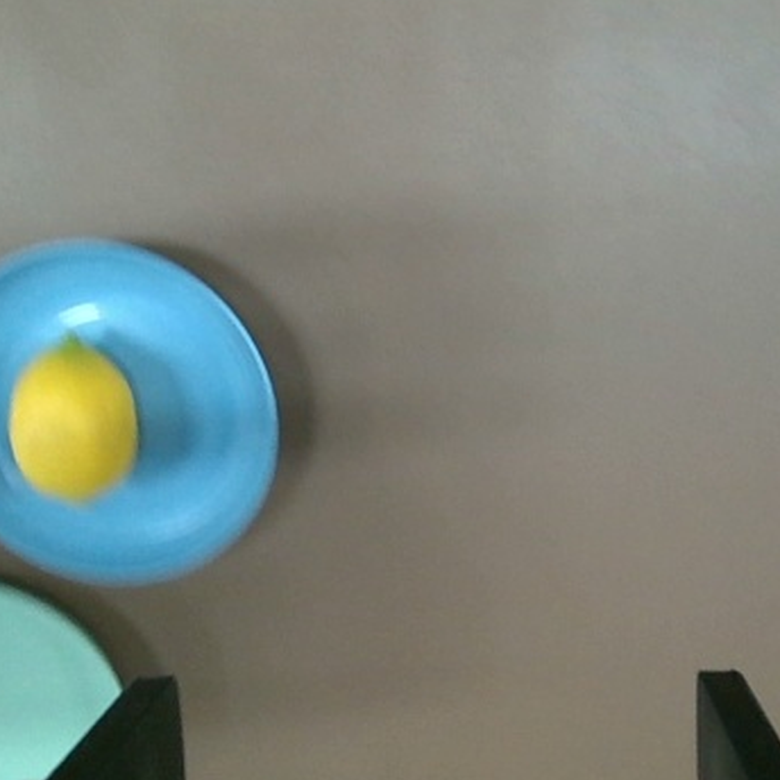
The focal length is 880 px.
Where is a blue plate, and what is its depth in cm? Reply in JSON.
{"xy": [200, 481], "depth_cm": 51.5}
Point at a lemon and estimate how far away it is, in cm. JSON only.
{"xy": [73, 409], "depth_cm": 45.0}
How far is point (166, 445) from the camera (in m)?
0.512
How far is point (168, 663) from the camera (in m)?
0.556
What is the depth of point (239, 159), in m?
0.489
